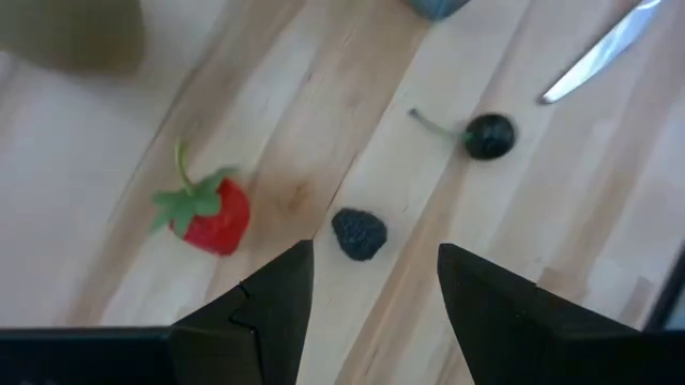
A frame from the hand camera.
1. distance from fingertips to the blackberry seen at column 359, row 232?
5.8 cm.
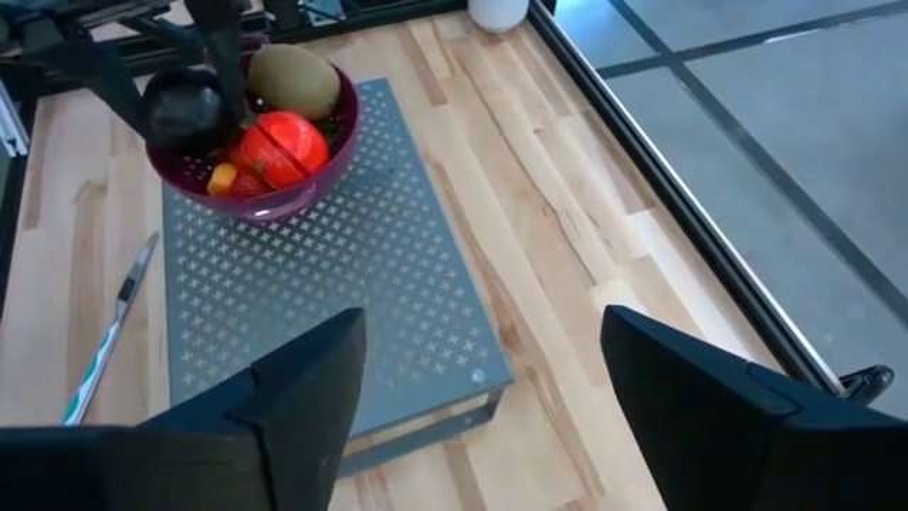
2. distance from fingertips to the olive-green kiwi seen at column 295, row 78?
30.0 cm.
